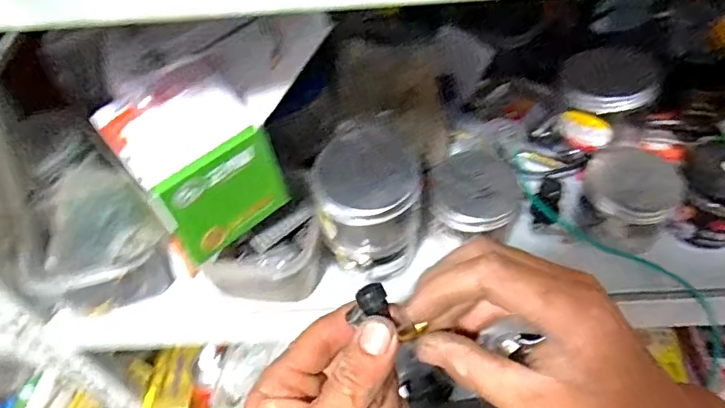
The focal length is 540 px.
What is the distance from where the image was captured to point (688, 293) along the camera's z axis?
19.00 inches

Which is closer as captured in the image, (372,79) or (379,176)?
(379,176)

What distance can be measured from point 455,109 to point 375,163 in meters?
0.25

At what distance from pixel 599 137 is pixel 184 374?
571 millimetres

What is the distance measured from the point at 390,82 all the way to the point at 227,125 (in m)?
0.20

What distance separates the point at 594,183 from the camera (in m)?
0.49

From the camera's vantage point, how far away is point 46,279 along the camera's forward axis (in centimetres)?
47.4

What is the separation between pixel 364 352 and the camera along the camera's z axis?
26.6 centimetres

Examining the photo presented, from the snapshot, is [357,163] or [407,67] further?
[407,67]

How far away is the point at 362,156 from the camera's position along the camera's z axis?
43.4cm

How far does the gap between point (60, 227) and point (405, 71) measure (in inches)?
13.89

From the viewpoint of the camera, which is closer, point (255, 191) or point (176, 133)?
point (176, 133)

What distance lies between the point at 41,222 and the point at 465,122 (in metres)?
0.46

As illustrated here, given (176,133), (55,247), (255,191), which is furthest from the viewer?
(55,247)

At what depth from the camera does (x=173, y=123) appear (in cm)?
37.9

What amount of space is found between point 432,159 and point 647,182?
0.668ft

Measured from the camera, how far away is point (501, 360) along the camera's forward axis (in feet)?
0.87

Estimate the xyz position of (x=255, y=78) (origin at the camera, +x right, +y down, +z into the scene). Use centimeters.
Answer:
(-7.8, -9.2, 39.6)

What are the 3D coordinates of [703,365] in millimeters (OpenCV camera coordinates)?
(476, 226, 754)

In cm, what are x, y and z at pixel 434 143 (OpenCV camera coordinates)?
(7.5, -6.4, 56.4)

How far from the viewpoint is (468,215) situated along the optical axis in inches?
18.84

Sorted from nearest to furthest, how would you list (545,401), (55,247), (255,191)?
(545,401) < (255,191) < (55,247)

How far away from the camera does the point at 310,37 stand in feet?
1.28
